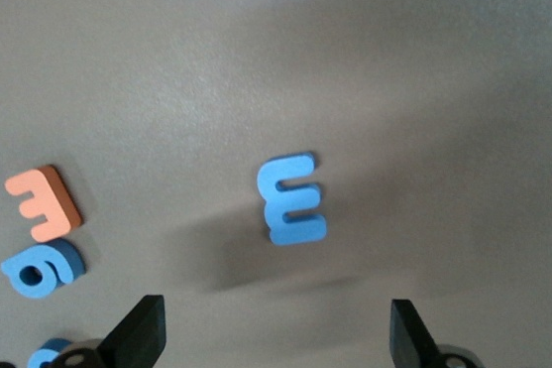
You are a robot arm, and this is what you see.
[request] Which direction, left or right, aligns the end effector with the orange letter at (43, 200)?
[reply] The answer is left.
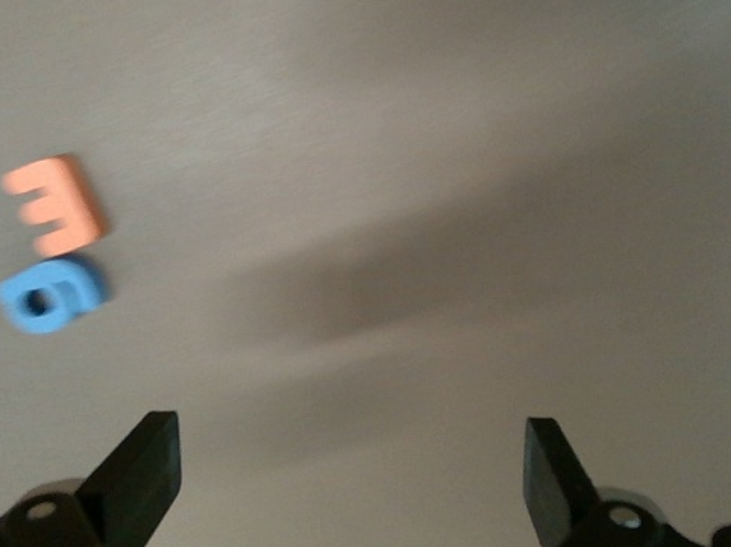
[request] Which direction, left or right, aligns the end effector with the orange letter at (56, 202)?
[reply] The answer is left.
